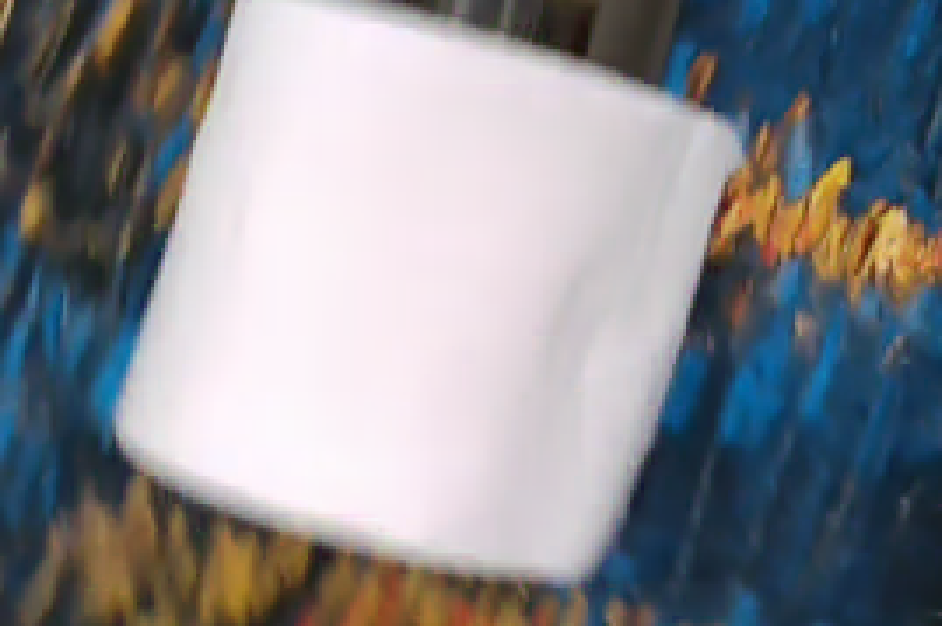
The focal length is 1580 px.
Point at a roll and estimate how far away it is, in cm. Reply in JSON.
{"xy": [428, 274], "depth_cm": 31.7}
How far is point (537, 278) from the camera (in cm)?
32.1
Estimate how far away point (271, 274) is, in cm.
32.2
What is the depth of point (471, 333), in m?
0.320
